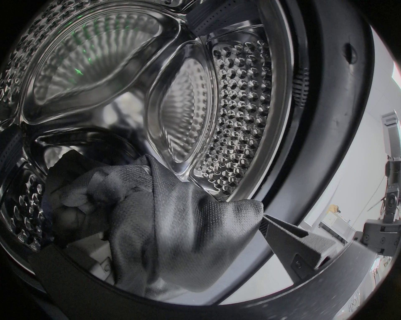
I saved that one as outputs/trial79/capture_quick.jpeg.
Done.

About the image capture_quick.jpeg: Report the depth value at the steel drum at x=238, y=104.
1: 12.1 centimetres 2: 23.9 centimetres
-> 2
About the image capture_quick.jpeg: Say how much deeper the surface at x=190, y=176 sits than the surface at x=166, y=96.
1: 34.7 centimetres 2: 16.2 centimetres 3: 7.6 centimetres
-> 2
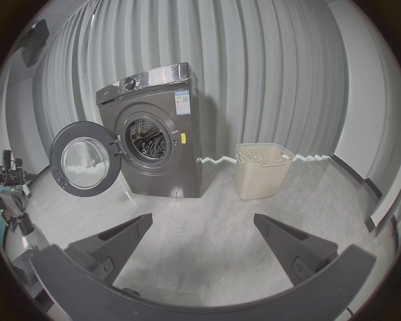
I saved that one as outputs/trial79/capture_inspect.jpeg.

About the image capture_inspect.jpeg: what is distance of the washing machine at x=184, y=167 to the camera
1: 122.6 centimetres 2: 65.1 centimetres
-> 2
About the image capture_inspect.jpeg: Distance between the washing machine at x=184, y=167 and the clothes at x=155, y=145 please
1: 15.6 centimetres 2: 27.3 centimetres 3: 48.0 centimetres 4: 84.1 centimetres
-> 2
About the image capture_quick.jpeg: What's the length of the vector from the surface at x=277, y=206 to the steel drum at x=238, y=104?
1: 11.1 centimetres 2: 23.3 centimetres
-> 2
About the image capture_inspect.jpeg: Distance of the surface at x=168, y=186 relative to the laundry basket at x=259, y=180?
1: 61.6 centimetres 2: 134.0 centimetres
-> 1
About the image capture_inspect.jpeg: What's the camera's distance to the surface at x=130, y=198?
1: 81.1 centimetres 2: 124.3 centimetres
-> 1
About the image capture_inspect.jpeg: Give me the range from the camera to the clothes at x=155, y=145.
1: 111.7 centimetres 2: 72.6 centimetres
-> 2
